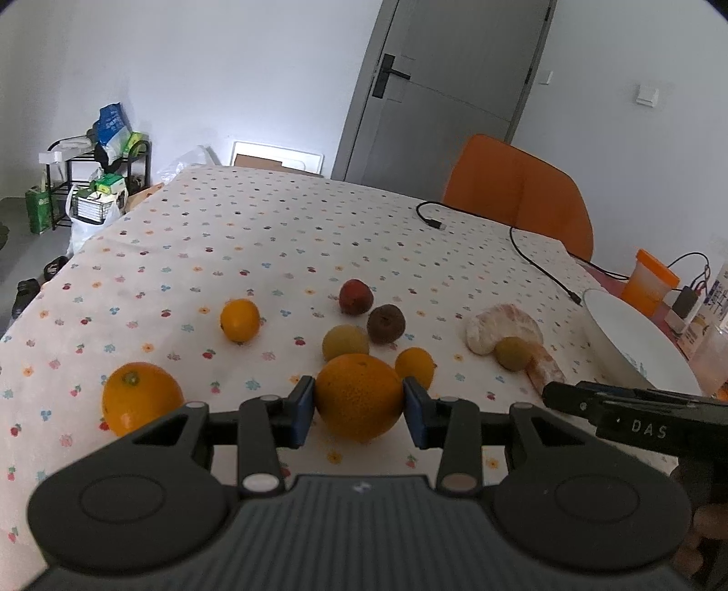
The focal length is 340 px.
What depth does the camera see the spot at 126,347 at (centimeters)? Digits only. 15.9
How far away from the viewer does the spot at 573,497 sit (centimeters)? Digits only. 4.8
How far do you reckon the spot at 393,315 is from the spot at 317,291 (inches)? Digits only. 2.6
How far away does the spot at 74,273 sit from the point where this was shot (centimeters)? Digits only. 18.6
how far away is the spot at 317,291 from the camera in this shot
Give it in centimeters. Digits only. 25.5
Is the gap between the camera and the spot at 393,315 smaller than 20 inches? Yes.
